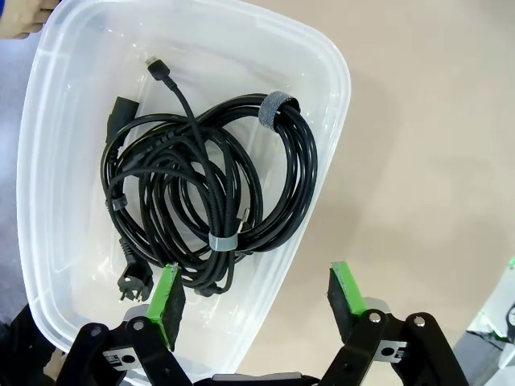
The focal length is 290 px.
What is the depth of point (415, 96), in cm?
24.9
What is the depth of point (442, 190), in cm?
28.0
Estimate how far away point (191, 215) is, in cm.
26.8
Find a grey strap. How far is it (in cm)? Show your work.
Location: (270, 104)
Edges: (260, 121), (292, 96)
Size in pixels = √((292 - 260)² + (121 - 96)²) = 41 px
Physical size ≈ 2.3 cm
Depth = focal length × physical size / size in pixels = 290 × 2.3 / 41 = 16.3 cm
